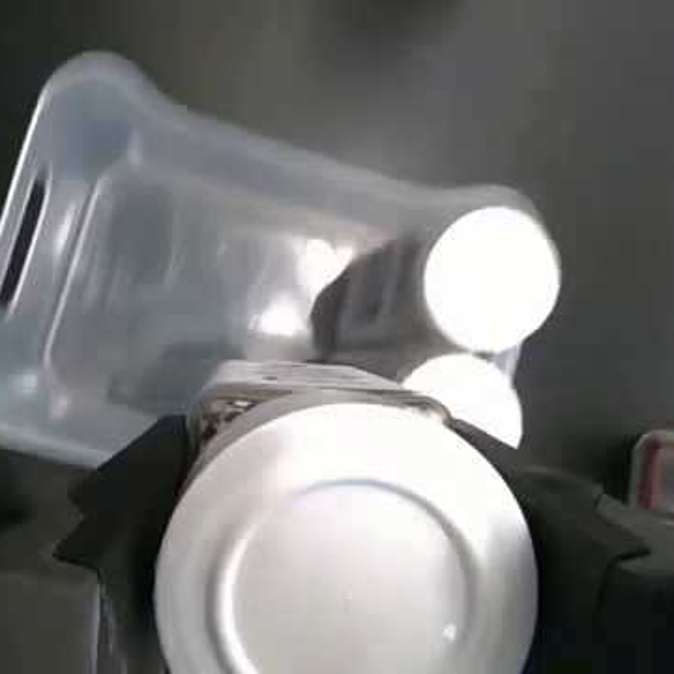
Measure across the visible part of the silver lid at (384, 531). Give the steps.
Physical span ≈ 4.3 cm
Opposite edges: (165, 531), (527, 531)
Span in the image = 527 - 165 = 362 px
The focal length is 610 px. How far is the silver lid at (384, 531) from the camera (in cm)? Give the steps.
Distance from the camera = focal length · physical span / span in the image = 610 · 4.3 / 362 = 7.2 cm
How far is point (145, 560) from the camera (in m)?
0.080
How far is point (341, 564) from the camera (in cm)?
7.0
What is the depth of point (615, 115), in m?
0.334
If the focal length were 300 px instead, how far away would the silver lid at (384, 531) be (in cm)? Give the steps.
Distance from the camera = focal length · physical span / span in the image = 300 · 4.3 / 362 = 3.6 cm
